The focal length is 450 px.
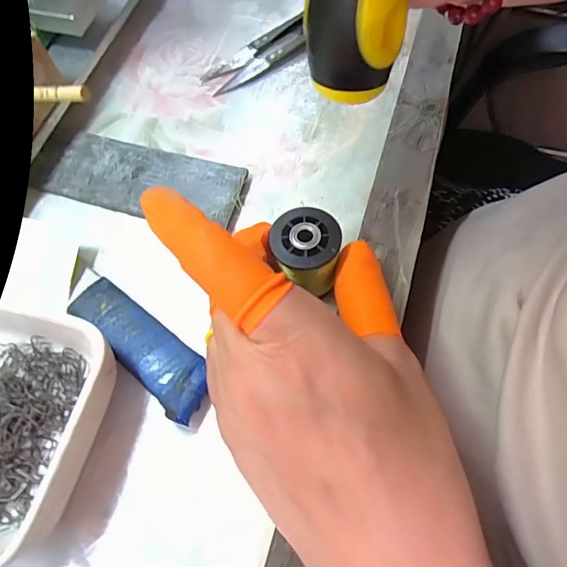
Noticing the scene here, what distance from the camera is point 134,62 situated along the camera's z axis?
0.256 m

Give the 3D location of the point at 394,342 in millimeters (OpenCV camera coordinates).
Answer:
(37, 20, 150)

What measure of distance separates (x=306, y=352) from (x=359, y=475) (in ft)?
0.117

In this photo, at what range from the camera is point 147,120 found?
0.240 metres

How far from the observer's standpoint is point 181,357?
0.576 ft

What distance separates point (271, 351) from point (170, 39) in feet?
0.735

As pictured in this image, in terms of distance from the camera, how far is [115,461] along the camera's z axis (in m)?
0.169

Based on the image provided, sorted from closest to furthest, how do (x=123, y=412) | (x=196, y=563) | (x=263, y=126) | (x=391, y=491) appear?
(x=391, y=491)
(x=196, y=563)
(x=123, y=412)
(x=263, y=126)

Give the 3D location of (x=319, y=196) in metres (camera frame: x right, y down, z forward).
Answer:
(0.017, -0.041, 0.213)

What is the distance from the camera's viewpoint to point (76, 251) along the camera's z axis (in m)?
0.207

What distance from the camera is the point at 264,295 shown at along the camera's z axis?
0.122 metres

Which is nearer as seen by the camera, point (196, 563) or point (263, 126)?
point (196, 563)

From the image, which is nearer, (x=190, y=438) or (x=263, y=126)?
(x=190, y=438)

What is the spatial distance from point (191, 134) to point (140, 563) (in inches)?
7.57

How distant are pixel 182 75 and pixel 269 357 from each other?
19.5 centimetres

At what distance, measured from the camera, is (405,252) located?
19.9cm

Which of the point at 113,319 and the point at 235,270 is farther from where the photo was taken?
the point at 113,319

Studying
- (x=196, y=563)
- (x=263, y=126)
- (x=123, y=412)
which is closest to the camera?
(x=196, y=563)

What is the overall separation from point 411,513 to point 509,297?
0.120 metres

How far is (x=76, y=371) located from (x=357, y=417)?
4.54 inches

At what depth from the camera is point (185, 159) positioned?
0.223 m

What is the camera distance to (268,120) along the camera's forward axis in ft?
0.774

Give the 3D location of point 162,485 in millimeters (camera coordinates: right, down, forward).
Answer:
(-44, 73, 163)
